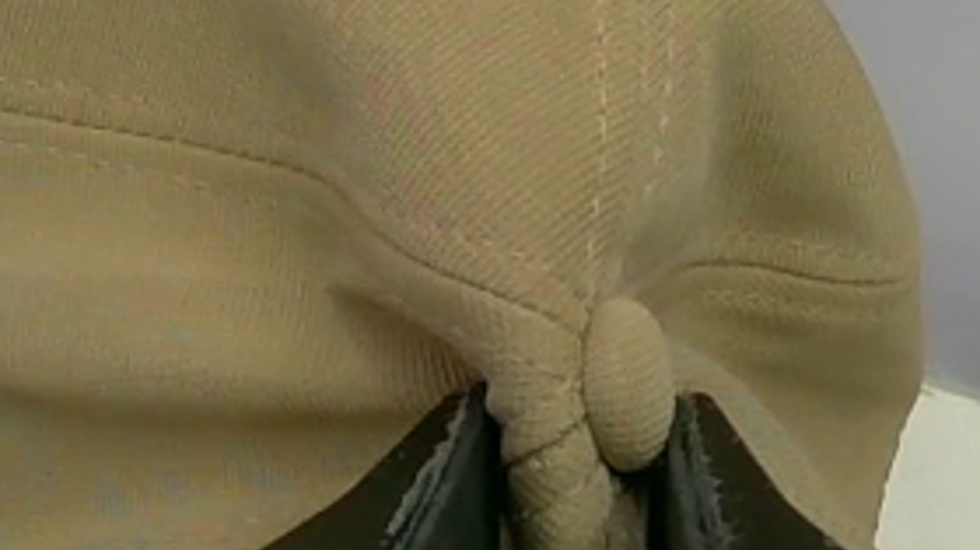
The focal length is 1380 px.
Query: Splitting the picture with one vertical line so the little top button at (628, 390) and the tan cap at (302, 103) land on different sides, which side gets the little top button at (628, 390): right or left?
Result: right
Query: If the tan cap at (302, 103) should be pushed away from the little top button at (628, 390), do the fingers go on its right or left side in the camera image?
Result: right
